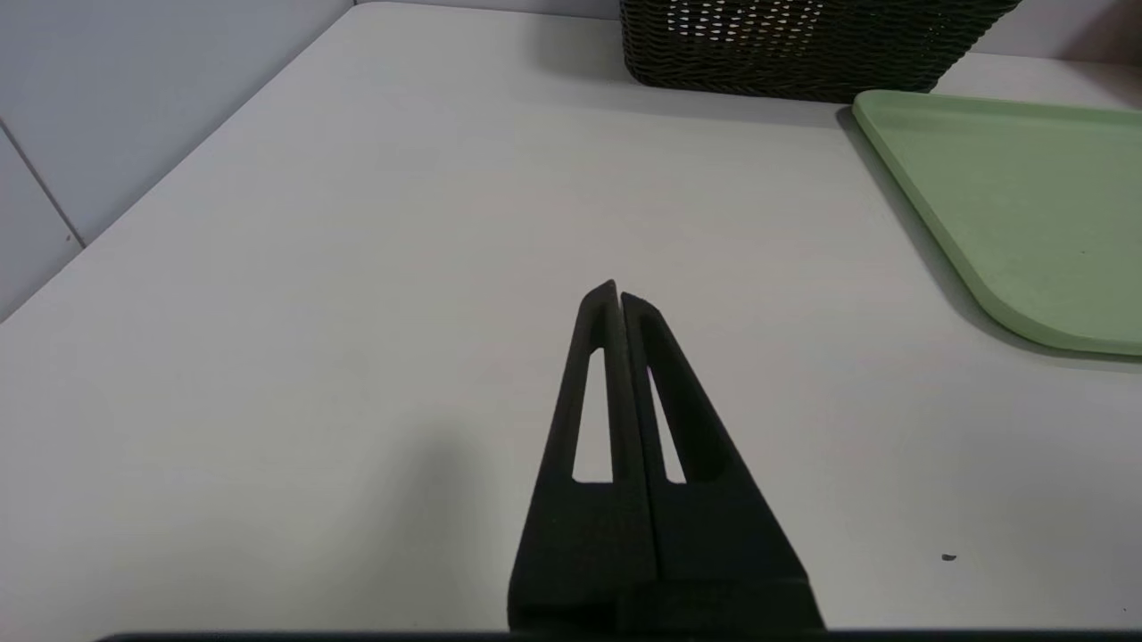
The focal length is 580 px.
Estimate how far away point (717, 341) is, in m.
0.248
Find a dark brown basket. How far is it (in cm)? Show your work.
Location: (810, 50)
Edges: (624, 50), (967, 50)
Apparent size = 967 - 624 = 343 px
Real size ~ 24.0 cm
Distance from the camera = focal length * real size / apparent size = 580 * 24.0 / 343 = 40.6 cm
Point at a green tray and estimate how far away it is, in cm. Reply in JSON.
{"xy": [1017, 172], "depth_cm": 37.9}
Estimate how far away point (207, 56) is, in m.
0.350
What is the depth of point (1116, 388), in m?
0.243
